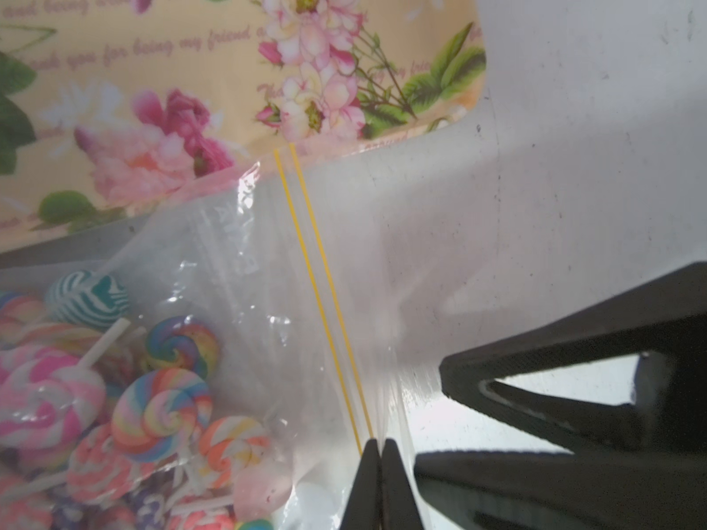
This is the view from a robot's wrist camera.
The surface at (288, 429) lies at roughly one hundred twenty-two millimetres from the camera.
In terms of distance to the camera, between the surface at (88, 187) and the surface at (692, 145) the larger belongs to the surface at (692, 145).
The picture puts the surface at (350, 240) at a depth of one hundred twenty-eight millimetres.
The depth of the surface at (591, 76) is one hundred forty-nine millimetres.
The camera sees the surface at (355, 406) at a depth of one hundred twenty-nine millimetres.
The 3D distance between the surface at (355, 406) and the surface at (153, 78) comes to one hundred forty-two millimetres.
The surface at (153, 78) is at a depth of one hundred eight millimetres.
